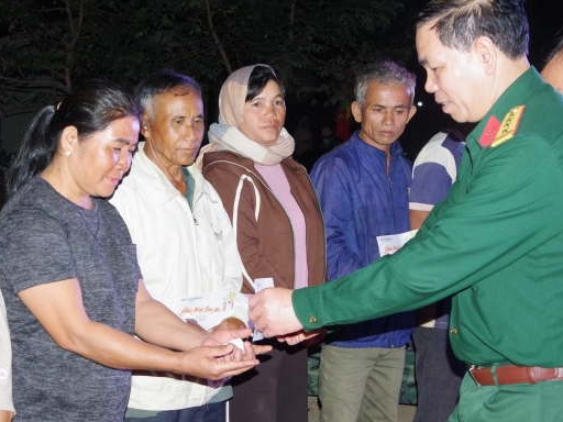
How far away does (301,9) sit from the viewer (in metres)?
10.5

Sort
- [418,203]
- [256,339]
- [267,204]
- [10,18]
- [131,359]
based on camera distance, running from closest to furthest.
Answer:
[131,359] → [256,339] → [267,204] → [418,203] → [10,18]

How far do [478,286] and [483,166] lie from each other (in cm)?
36

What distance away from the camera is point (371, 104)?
4282mm

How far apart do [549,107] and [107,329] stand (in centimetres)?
147

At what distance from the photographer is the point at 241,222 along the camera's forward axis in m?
3.69

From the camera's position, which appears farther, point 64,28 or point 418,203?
point 64,28

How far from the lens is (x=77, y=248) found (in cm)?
259

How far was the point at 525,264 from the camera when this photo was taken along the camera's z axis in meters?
2.51

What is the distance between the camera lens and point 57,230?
2.55 m

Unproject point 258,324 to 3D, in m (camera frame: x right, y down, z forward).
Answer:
(-0.08, 0.39, 2.93)

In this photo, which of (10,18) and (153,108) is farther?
(10,18)

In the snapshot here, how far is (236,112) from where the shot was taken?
3.84 metres

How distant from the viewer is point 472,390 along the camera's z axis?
8.64ft

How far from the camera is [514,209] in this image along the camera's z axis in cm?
245

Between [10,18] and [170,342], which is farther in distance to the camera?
[10,18]

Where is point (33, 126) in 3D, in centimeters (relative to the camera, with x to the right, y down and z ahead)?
(-88, -30, 292)

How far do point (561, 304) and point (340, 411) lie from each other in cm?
181

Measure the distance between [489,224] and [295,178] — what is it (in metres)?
1.61

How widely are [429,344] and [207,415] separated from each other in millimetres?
1524

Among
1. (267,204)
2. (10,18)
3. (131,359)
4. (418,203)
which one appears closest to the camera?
(131,359)

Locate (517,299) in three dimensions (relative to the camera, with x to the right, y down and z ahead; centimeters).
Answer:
(68, 25, 252)

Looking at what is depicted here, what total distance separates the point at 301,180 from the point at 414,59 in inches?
340
